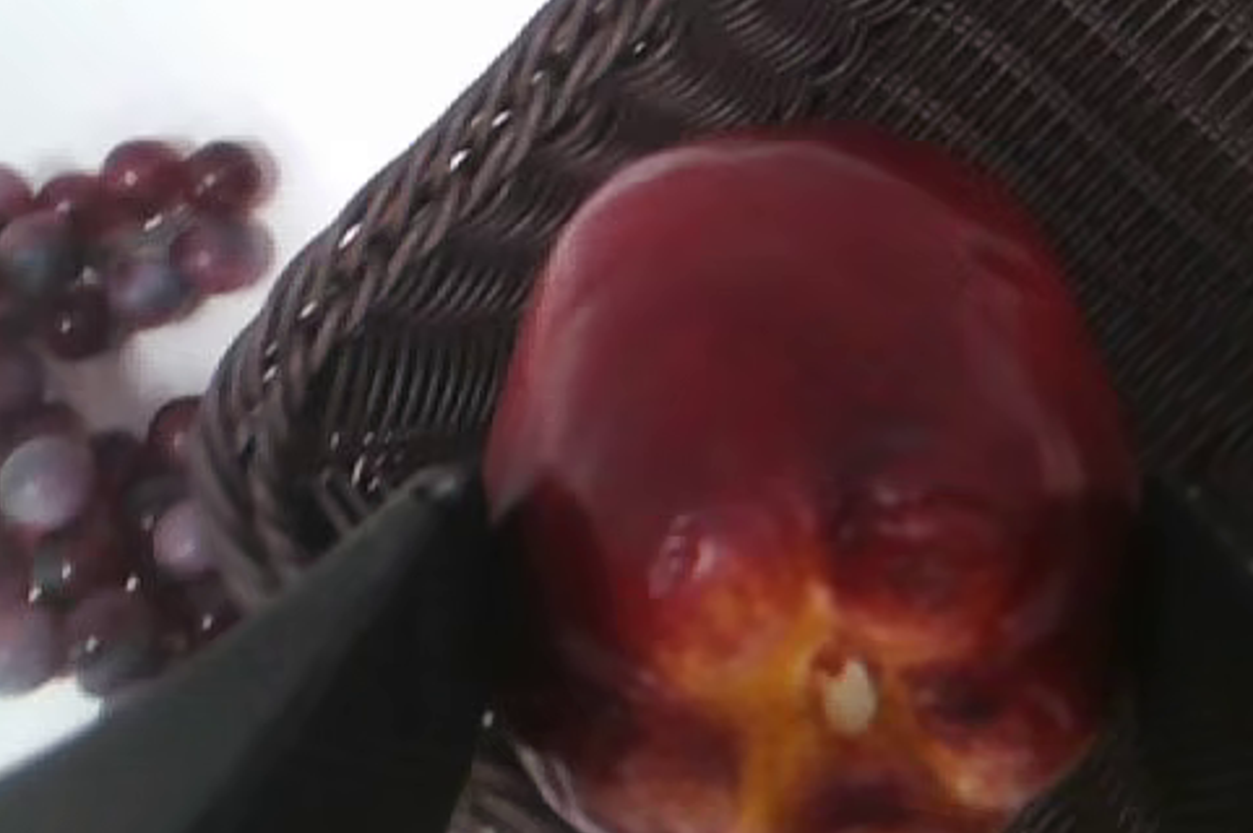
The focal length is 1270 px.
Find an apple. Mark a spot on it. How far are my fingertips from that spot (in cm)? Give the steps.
Where the fingertips would meet: pixel (815, 574), depth ≈ 12.0 cm
Apple: pixel (811, 503), depth ≈ 9.9 cm
Forward = object depth - fingertip depth = 9.9 - 12.0 = -2.1 cm
Right of the fingertips ≈ -0.1 cm
Down from the fingertips ≈ -1.1 cm
Straight-line distance = sqrt(forward^2 + right^2 + down^2) = sqrt((-2.1)^2 + (-0.1)^2 + (-1.1)^2) = 2.4 cm
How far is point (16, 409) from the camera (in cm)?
29.8
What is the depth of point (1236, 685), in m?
0.092
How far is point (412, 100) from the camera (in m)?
0.313
